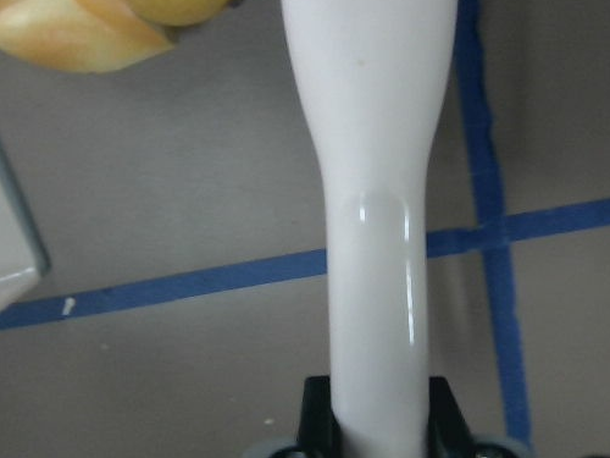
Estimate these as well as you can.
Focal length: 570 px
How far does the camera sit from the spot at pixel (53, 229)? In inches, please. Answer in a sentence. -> Seen from the camera, the spot at pixel (53, 229) lies at a depth of 8.1 inches.
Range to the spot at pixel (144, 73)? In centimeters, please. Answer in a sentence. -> The spot at pixel (144, 73) lies at roughly 18.0 centimeters from the camera.
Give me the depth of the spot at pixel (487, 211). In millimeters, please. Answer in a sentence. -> From where the picture was taken, the spot at pixel (487, 211) is about 186 millimeters away.
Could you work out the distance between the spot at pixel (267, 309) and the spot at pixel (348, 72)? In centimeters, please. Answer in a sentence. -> The distance separating the spot at pixel (267, 309) and the spot at pixel (348, 72) is roughly 11.5 centimeters.
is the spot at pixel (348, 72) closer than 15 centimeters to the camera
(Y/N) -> Y
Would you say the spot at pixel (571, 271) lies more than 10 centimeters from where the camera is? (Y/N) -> Y
